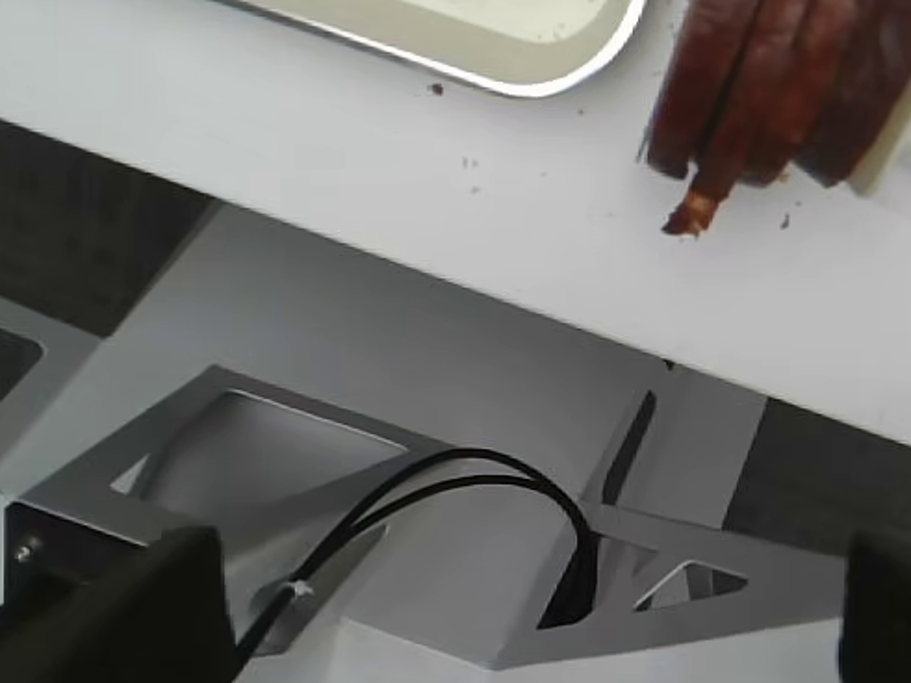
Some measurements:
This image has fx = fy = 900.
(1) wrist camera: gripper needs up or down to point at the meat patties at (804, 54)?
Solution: up
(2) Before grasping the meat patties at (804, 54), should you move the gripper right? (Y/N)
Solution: Y
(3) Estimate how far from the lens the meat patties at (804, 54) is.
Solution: 16.7 cm
